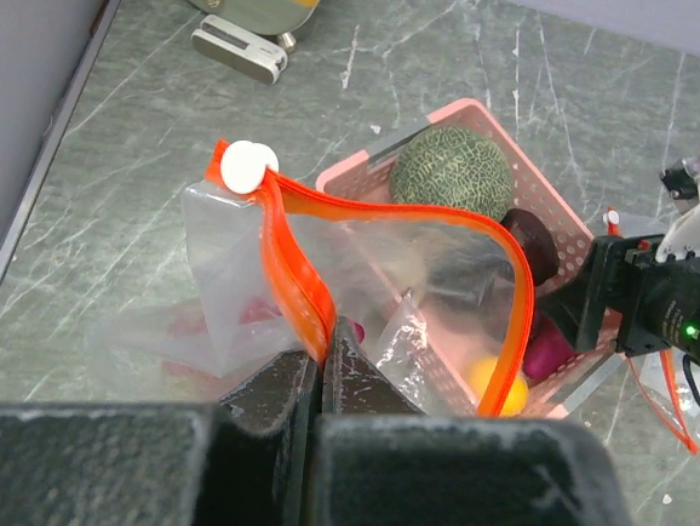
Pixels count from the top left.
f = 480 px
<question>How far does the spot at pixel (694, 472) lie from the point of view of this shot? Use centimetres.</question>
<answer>49.3 centimetres.</answer>
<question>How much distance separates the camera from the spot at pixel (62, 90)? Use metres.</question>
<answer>0.518 metres.</answer>
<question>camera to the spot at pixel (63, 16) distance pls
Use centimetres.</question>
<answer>50.2 centimetres.</answer>
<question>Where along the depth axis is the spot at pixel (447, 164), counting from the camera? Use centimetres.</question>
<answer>42.3 centimetres.</answer>
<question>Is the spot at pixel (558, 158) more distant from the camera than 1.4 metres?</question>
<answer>No.</answer>
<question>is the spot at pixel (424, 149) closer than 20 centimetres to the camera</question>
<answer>No.</answer>
